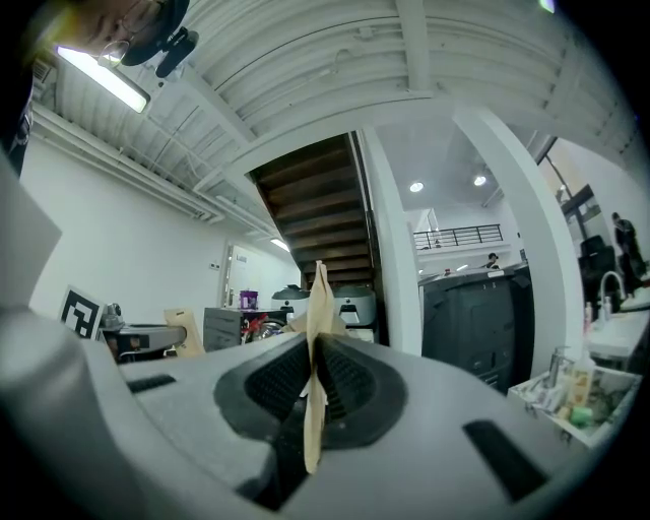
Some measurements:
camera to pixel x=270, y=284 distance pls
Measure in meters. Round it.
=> 3.63 m.
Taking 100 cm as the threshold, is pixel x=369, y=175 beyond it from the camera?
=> Yes.
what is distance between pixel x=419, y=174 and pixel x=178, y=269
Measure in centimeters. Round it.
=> 686 cm.
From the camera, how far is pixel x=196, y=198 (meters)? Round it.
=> 1.79 m.
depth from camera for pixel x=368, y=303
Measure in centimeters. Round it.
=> 151 cm.
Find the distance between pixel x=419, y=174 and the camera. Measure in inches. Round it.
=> 169 in.
